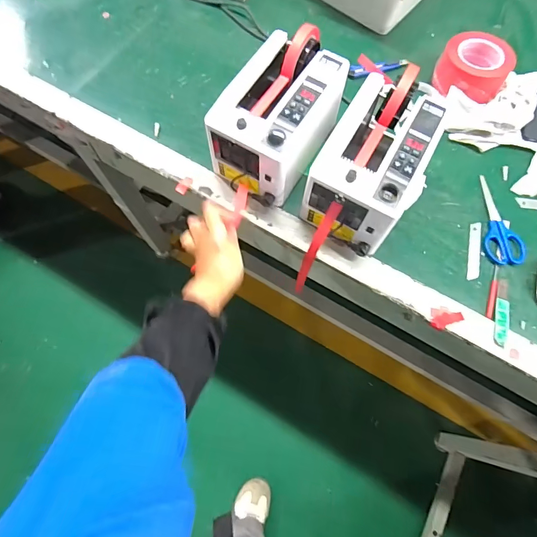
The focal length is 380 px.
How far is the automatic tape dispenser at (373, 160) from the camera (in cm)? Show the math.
Opposite edges: (412, 64), (311, 224)
Real size ~ 29.4 cm
Apparent size = sqrt((412 - 311)**2 + (224 - 64)**2) = 189 px
Distance from the camera = focal length * real size / apparent size = 380 * 29.4 / 189 = 59.1 cm
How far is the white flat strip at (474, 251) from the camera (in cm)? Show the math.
Opposite edges: (476, 222), (472, 280)
Real size ~ 9.5 cm
Apparent size = sqrt((476 - 472)**2 + (280 - 222)**2) = 58 px
Distance from the camera = focal length * real size / apparent size = 380 * 9.5 / 58 = 62.2 cm
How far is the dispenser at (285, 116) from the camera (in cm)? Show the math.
Opposite edges: (317, 28), (220, 178)
Real size ~ 28.2 cm
Apparent size = sqrt((317 - 220)**2 + (178 - 28)**2) = 179 px
Distance from the camera = focal length * real size / apparent size = 380 * 28.2 / 179 = 59.9 cm
